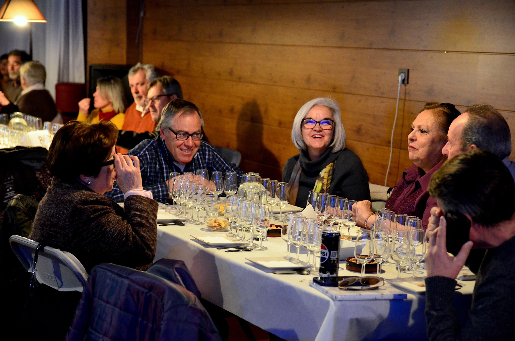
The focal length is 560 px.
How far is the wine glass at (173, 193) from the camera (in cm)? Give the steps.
Edges: (174, 172), (174, 207)
Actual span ≈ 19.4 cm
Span in the image = 207 - 172 = 35 px
Distance = focal length · actual span / span in the image = 560 · 19.4 / 35 = 310.4 cm
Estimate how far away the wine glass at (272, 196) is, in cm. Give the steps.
Edges: (277, 180), (271, 218)
Actual span ≈ 20.7 cm
Span in the image = √((277 - 271)² + (218 - 180)²) = 38 px
Distance = focal length · actual span / span in the image = 560 · 20.7 / 38 = 305.1 cm
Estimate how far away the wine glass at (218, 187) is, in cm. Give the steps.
Edges: (217, 171), (217, 200)
Actual span ≈ 16.5 cm
Span in the image = 200 - 171 = 29 px
Distance = focal length · actual span / span in the image = 560 · 16.5 / 29 = 318.6 cm
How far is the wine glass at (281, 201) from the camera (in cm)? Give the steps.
Edges: (281, 182), (281, 220)
Actual span ≈ 20.9 cm
Span in the image = 220 - 182 = 38 px
Distance = focal length · actual span / span in the image = 560 · 20.9 / 38 = 308.0 cm
